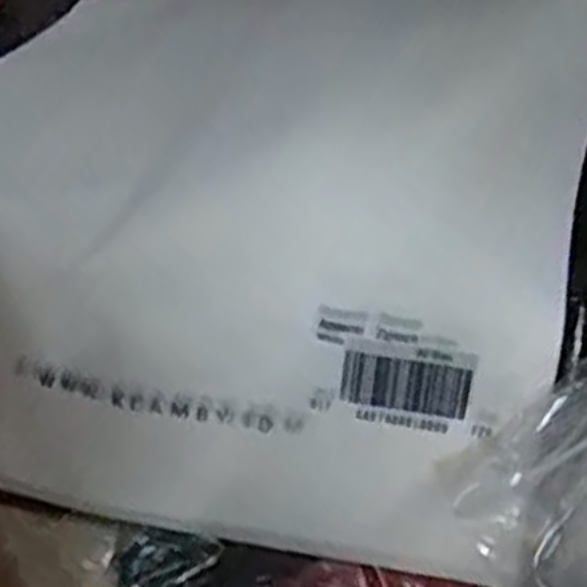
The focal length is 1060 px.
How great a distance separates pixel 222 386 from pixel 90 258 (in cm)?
7.5

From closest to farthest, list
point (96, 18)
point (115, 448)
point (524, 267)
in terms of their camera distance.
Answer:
1. point (524, 267)
2. point (115, 448)
3. point (96, 18)

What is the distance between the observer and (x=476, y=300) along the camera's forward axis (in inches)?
15.14

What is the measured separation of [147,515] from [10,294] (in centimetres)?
10.6

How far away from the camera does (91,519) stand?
0.433 m

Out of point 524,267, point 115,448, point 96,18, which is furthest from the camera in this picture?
point 96,18

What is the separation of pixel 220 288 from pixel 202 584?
119 mm

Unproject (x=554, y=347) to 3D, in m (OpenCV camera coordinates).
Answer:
(0.093, 0.019, 0.381)

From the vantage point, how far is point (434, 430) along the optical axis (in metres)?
0.399

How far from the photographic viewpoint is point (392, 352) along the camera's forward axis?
1.289 ft

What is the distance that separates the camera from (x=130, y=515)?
43.0cm

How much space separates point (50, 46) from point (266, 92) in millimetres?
143

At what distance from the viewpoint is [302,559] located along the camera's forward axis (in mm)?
420

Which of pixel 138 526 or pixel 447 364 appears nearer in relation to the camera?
pixel 447 364

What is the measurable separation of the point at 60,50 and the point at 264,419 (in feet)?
0.781

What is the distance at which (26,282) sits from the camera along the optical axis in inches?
16.93

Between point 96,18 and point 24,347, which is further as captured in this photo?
point 96,18

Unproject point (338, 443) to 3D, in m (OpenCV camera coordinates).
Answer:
(0.017, 0.058, 0.407)

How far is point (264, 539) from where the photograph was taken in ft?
1.382

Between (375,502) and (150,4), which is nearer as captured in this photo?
(375,502)

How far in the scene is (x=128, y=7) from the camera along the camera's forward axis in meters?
0.562

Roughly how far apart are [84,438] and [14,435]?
0.031 m

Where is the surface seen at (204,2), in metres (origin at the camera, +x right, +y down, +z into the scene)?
(-0.046, -0.152, 0.553)
